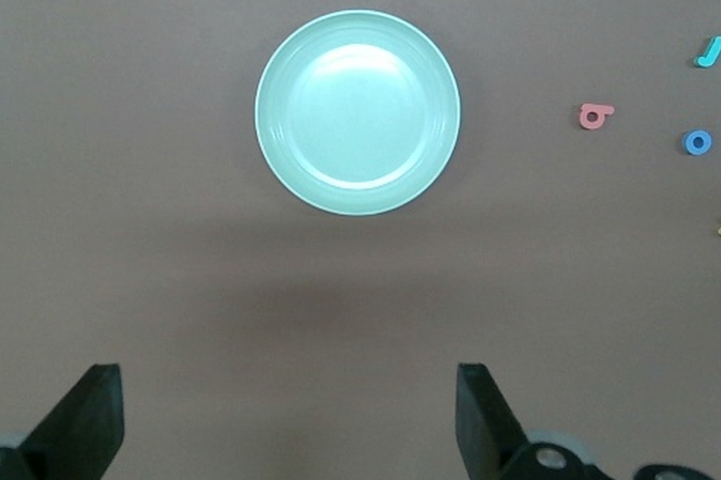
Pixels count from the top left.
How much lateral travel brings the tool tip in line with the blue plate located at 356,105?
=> 4 centimetres right
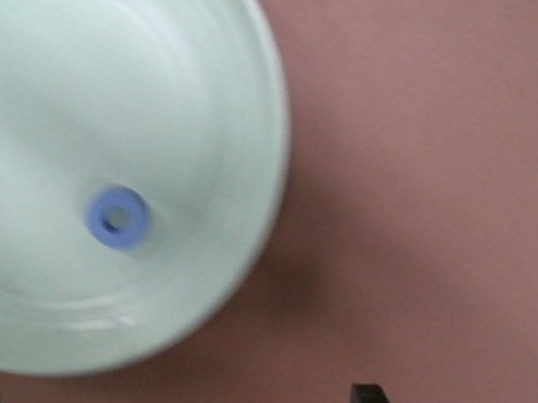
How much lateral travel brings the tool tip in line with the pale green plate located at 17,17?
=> 7 centimetres left
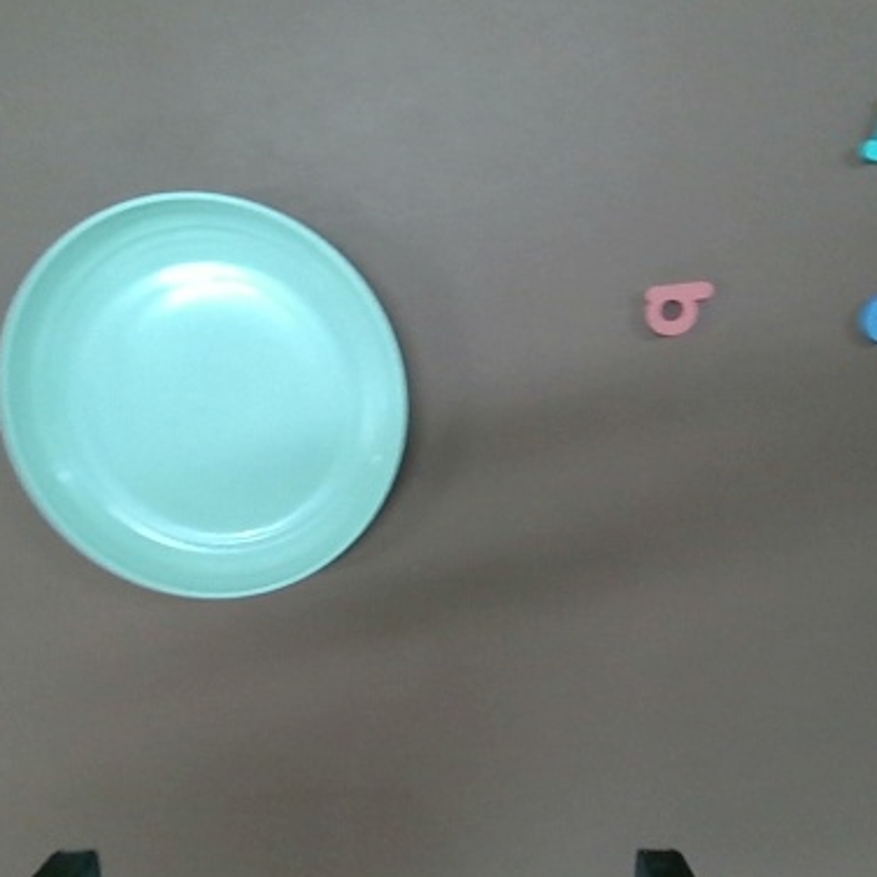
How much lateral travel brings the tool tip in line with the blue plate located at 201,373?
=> 10 centimetres left
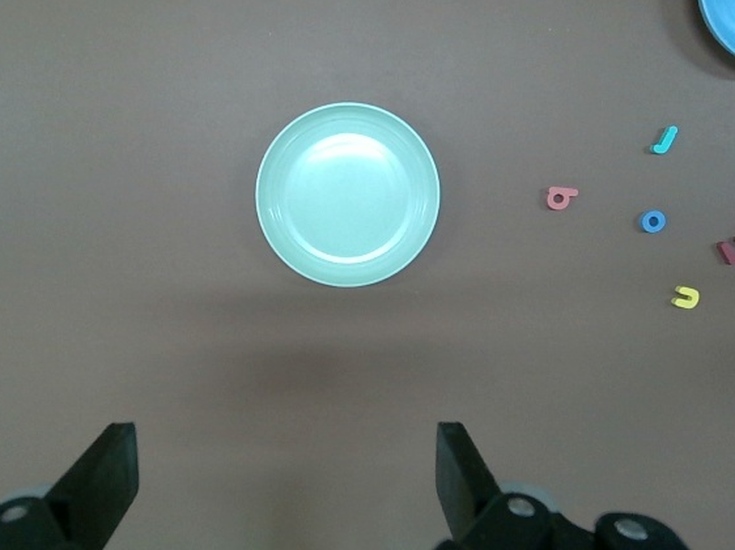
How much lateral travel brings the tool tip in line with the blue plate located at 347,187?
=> 4 centimetres right
